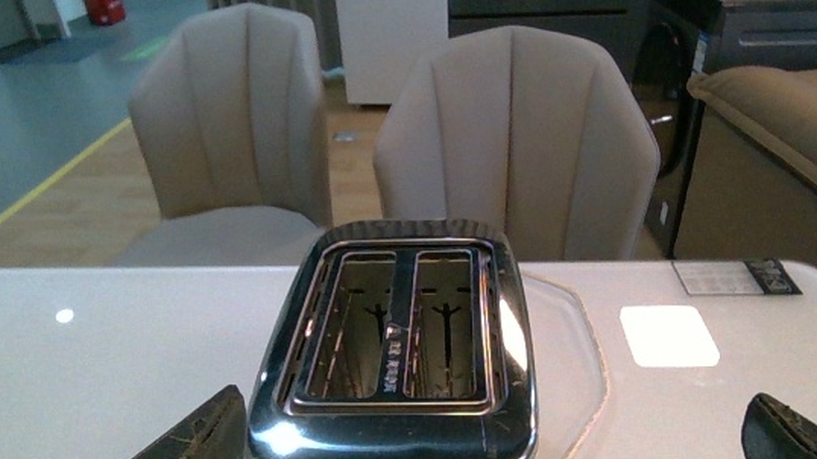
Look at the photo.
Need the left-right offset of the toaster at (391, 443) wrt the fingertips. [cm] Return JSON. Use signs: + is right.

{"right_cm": -3.3}

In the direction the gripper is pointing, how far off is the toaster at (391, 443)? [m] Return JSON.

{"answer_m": 0.132}

